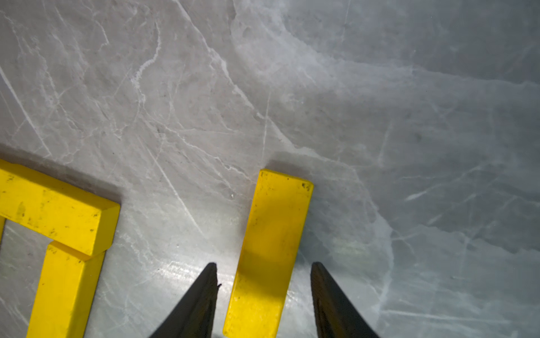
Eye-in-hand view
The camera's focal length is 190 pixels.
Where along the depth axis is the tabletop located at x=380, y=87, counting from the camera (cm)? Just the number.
10.7
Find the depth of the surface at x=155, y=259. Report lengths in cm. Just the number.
12.8
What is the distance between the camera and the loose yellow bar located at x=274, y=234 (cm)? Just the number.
10.3
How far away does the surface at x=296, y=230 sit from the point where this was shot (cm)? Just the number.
10.1
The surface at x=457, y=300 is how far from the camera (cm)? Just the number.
10.4
